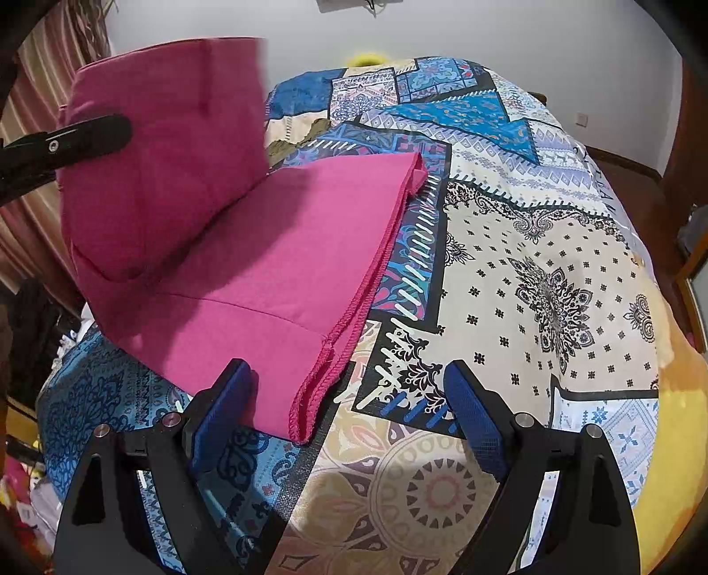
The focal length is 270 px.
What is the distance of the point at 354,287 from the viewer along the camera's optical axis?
14.3 centimetres

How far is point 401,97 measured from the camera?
0.520 metres

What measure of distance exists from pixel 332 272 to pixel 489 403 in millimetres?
102

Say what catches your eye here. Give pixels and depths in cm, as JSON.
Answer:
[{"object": "patchwork bed", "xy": [531, 274], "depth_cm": 18.3}]

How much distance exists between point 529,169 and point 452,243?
0.793 ft

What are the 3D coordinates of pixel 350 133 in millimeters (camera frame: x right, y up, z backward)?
(6, 202, -305)

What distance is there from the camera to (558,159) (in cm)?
28.2

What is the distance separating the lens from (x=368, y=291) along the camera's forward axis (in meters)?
0.149

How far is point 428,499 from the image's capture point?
3.10 inches

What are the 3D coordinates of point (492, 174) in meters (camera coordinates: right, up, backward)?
(0.173, 0.141, -0.269)

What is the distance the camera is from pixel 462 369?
99 mm

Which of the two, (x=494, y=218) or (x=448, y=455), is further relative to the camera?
(x=494, y=218)

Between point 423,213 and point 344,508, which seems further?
point 423,213

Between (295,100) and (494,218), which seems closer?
(494,218)

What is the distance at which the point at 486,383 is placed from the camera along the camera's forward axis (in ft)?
0.375

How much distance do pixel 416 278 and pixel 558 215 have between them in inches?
8.68

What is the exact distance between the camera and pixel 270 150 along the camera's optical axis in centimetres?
47.2

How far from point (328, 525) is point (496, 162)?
14.77 inches
